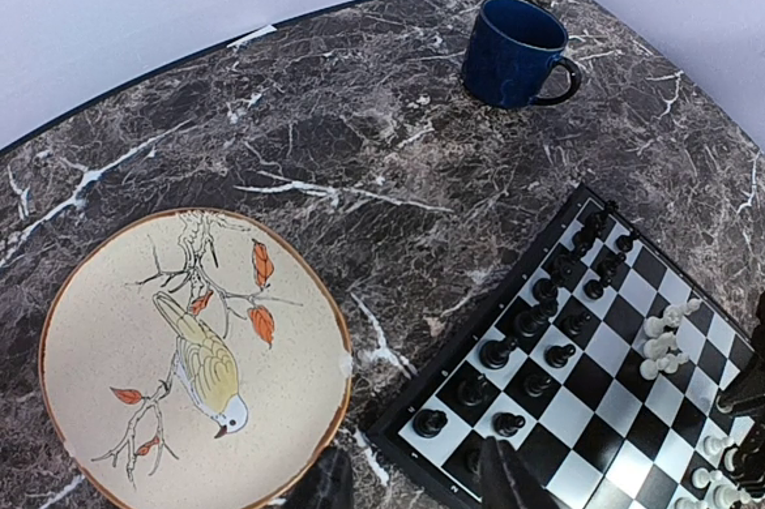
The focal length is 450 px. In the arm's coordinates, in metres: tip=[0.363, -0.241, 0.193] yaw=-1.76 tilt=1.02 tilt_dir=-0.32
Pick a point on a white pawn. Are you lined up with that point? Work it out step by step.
White pawn: pixel (686, 507)
Going straight down, the gripper lands at: (356, 476)
Error right in the image ≈ 0.234 m
Error up in the image ≈ -0.047 m
Image right, in the arm's axes = (cos(yaw), sin(yaw)) = (cos(-1.76), sin(-1.76)) = (-0.188, -0.982)
Image up, in the arm's axes = (-sin(yaw), cos(yaw)) = (0.982, -0.188)
Move = error right * image right + error up * image up = 0.234 * (-0.188, -0.982) + (-0.047) * (0.982, -0.188) = (-0.090, -0.221) m
New position = tip + move = (0.363, -0.241) + (-0.090, -0.221) = (0.273, -0.462) m
Length of the move = sqrt((-0.090)^2 + (-0.221)^2) = 0.239 m
Lined up (within 0.02 m)? 0.239 >= 0.02, so no
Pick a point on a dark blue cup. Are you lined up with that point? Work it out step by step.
Dark blue cup: pixel (500, 54)
Going straight down, the gripper lands at: (356, 476)
Error right in the image ≈ 0.106 m
Error up in the image ≈ 0.331 m
Image right, in the arm's axes = (cos(yaw), sin(yaw)) = (cos(-1.76), sin(-1.76)) = (-0.188, -0.982)
Image up, in the arm's axes = (-sin(yaw), cos(yaw)) = (0.982, -0.188)
Move = error right * image right + error up * image up = 0.106 * (-0.188, -0.982) + 0.331 * (0.982, -0.188) = (0.305, -0.166) m
New position = tip + move = (0.363, -0.241) + (0.305, -0.166) = (0.668, -0.407) m
Length of the move = sqrt(0.305^2 + (-0.166)^2) = 0.347 m
Lined up (within 0.02 m)? 0.347 >= 0.02, so no
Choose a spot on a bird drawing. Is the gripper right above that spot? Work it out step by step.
Bird drawing: pixel (204, 360)
Going straight down, the gripper lands at: (356, 476)
Error right in the image ≈ -0.097 m
Error up in the image ≈ 0.062 m
Image right, in the arm's axes = (cos(yaw), sin(yaw)) = (cos(-1.76), sin(-1.76)) = (-0.188, -0.982)
Image up, in the arm's axes = (-sin(yaw), cos(yaw)) = (0.982, -0.188)
Move = error right * image right + error up * image up = -0.097 * (-0.188, -0.982) + 0.062 * (0.982, -0.188) = (0.079, 0.084) m
New position = tip + move = (0.363, -0.241) + (0.079, 0.084) = (0.442, -0.157) m
Length of the move = sqrt(0.079^2 + 0.084^2) = 0.115 m
Lined up (within 0.02 m)? 0.115 >= 0.02, so no
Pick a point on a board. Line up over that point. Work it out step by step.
Board: pixel (610, 439)
Going straight down, the gripper lands at: (356, 476)
Error right in the image ≈ 0.170 m
Error up in the image ≈ 0.015 m
Image right, in the arm's axes = (cos(yaw), sin(yaw)) = (cos(-1.76), sin(-1.76)) = (-0.188, -0.982)
Image up, in the arm's axes = (-sin(yaw), cos(yaw)) = (0.982, -0.188)
Move = error right * image right + error up * image up = 0.170 * (-0.188, -0.982) + 0.015 * (0.982, -0.188) = (-0.017, -0.170) m
New position = tip + move = (0.363, -0.241) + (-0.017, -0.170) = (0.346, -0.411) m
Length of the move = sqrt((-0.017)^2 + (-0.170)^2) = 0.171 m
Lined up to begin with (within 0.02 m)? 0.171 >= 0.02, so no
